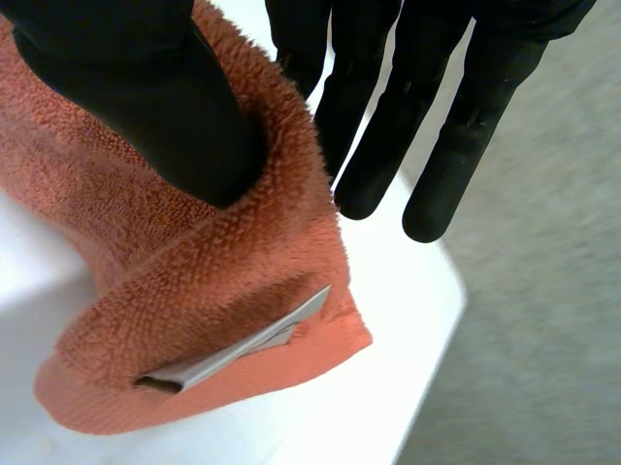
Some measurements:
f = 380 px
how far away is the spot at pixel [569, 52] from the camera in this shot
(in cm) 53.6
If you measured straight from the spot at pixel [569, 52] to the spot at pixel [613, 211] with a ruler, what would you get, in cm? 24.5
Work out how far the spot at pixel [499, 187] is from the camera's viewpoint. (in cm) 64.9
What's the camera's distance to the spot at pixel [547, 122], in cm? 57.9
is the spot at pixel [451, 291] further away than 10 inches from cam Yes
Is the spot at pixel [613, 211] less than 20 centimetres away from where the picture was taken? No
